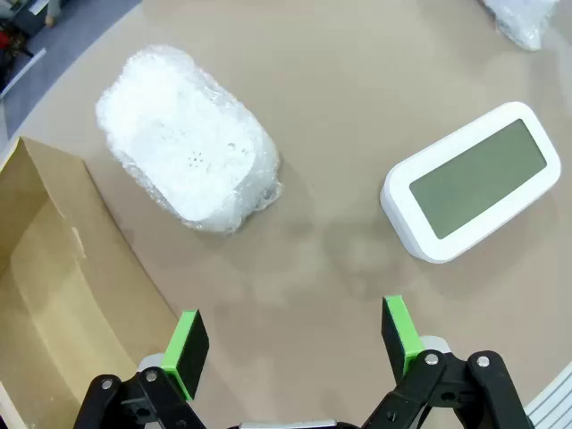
1. What depth does the camera see the spot at pixel x=312, y=165 at?
10.0 inches.
2. What depth does the camera see the spot at pixel x=242, y=141 at?
8.0 inches.
3. What depth does the camera see the spot at pixel x=50, y=35 at?
63.6 inches.
